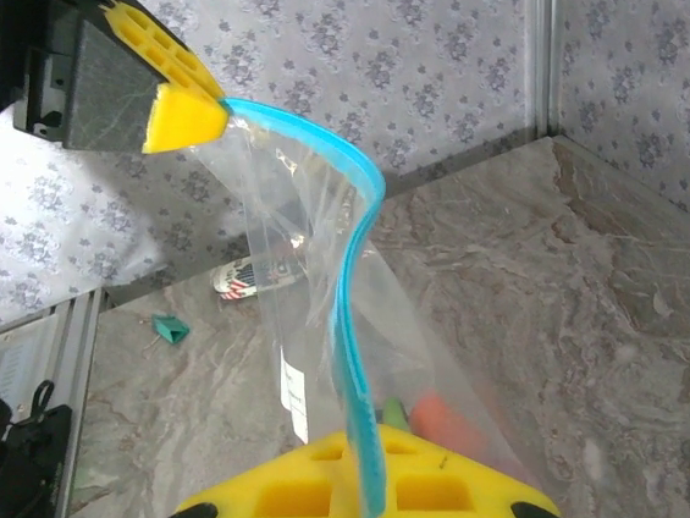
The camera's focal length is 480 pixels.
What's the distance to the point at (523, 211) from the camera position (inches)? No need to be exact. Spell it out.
twenty-four inches
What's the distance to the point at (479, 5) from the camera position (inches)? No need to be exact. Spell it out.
twenty-five inches
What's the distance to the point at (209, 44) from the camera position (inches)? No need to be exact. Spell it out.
twenty-three inches
